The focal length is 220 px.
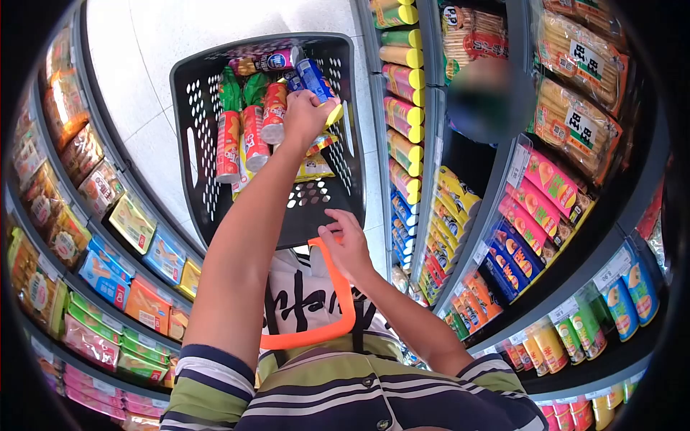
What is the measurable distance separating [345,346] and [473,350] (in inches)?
24.13

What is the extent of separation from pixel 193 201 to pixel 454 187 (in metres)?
0.740

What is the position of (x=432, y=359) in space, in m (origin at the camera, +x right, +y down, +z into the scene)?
(0.170, 0.273, 0.335)

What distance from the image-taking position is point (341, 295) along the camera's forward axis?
0.440 metres

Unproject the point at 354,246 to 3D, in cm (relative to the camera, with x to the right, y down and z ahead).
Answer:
(1.8, 5.4, 39.8)

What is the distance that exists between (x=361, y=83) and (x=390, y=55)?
270 mm

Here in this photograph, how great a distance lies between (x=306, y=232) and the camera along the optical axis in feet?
1.742

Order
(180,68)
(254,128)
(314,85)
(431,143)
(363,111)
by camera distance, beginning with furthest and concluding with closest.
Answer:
(363,111) > (431,143) > (254,128) > (314,85) > (180,68)

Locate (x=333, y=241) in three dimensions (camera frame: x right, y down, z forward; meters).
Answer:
(-0.020, 0.046, 0.408)

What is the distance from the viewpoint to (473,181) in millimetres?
1239

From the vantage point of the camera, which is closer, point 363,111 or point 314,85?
point 314,85

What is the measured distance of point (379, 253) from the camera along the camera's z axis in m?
1.821

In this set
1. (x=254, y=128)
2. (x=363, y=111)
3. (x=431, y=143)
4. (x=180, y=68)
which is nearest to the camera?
(x=180, y=68)

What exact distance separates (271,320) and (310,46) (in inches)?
34.58

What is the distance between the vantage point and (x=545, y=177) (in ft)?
0.969

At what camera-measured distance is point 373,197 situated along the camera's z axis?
1383 mm

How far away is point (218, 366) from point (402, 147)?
874 mm

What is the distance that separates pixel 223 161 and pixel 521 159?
709mm

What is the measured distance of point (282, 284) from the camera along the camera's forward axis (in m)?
0.560

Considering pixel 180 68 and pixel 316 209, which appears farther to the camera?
pixel 316 209

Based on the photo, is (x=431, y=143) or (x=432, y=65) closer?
(x=432, y=65)

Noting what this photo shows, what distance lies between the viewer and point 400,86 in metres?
0.676

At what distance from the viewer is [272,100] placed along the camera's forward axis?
20.67 inches
